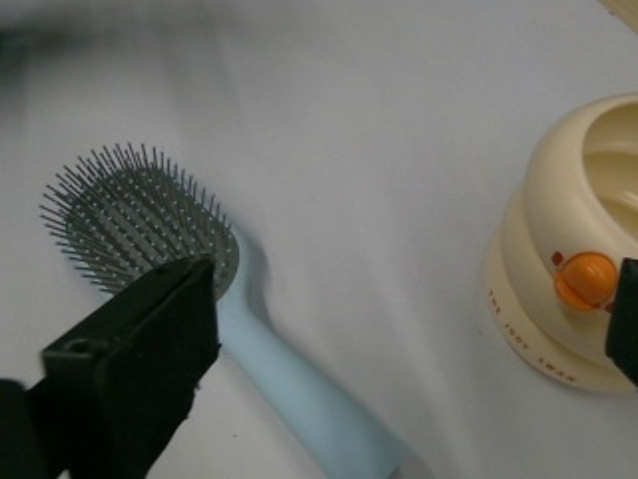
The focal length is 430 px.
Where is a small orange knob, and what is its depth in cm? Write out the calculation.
Pixel: (587, 274)
Edges: (565, 302), (609, 259)
Size in the image = √((609 − 565)² + (302 − 259)²) = 62 px
Actual size ≈ 2.0 cm
Depth = focal length × actual size / size in the image = 430 × 2.0 / 62 = 13.9 cm
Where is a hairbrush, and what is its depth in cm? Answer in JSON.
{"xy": [132, 216], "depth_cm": 22.3}
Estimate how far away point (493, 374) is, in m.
0.209
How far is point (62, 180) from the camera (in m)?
0.261
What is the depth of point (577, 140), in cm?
15.5
